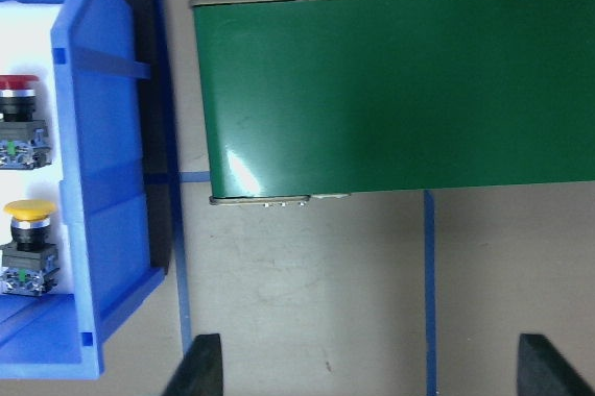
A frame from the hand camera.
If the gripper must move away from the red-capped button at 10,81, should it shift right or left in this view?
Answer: right
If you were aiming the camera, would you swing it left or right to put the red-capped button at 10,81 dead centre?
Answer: left
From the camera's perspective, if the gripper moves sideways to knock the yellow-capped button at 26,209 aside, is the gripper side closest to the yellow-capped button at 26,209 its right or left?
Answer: left
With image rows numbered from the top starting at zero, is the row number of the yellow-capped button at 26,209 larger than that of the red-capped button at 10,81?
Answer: yes
